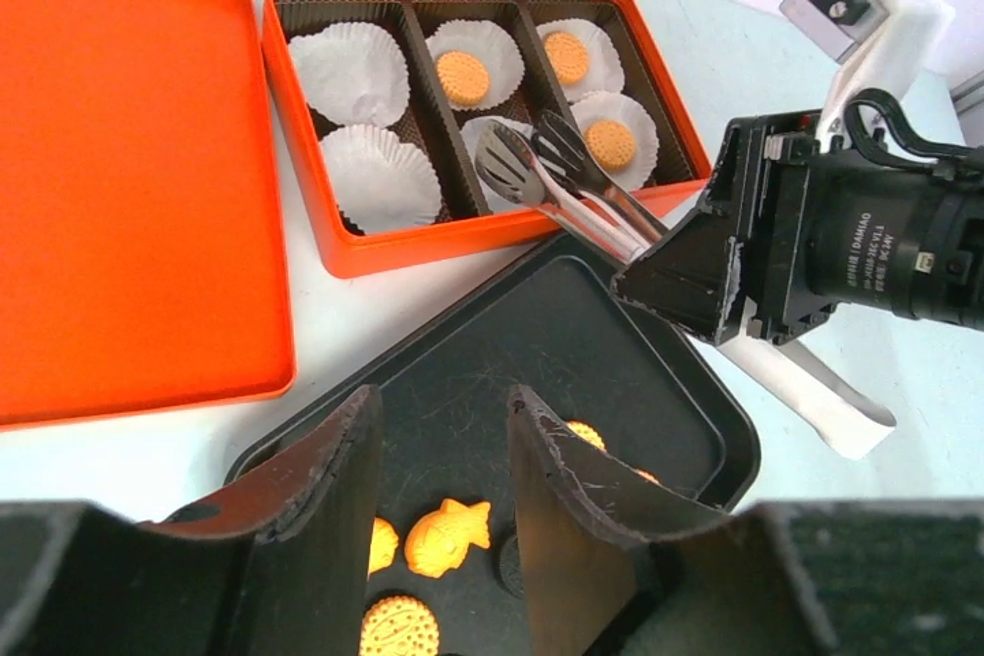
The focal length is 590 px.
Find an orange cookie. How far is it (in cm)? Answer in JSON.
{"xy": [465, 78], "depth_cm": 47.4}
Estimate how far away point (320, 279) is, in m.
0.401
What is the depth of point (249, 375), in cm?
36.4
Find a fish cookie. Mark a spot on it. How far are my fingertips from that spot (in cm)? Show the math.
Where the fingertips would meet: pixel (443, 400), depth ≈ 14.9 cm
Fish cookie: pixel (448, 529), depth ≈ 36.1 cm
Forward = object depth − fingertip depth = 36.1 − 14.9 = 21.2 cm
Right of the fingertips ≈ 0.1 cm
Down from the fingertips ≈ 10.5 cm
Total distance = √(forward² + right² + down²) = √(21.2² + 0.1² + 10.5²) = 23.7 cm
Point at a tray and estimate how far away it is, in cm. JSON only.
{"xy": [90, 294], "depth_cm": 34.9}
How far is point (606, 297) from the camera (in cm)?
47.4
